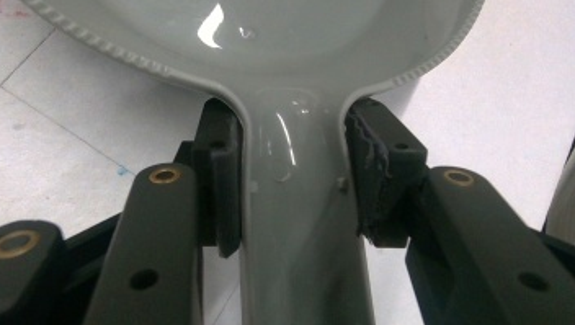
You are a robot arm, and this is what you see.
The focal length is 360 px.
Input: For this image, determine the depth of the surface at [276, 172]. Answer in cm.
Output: That's 9.1cm.
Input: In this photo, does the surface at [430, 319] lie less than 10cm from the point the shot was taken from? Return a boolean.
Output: True
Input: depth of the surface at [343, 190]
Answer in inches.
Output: 3.7in, roughly.
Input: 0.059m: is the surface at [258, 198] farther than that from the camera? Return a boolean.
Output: True
